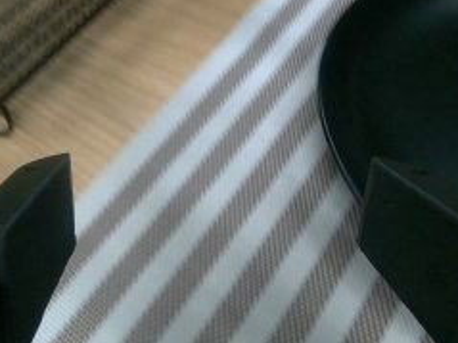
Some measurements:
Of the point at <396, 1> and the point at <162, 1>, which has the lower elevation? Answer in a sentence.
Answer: The point at <162, 1> is lower.
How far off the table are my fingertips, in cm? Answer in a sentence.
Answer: I'd estimate 7.5 cm.
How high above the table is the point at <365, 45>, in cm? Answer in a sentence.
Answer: Its height is 1.7 cm.
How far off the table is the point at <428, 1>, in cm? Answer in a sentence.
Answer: Its height is 1.6 cm.
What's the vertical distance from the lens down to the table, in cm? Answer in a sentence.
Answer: It's 17.5 cm up.
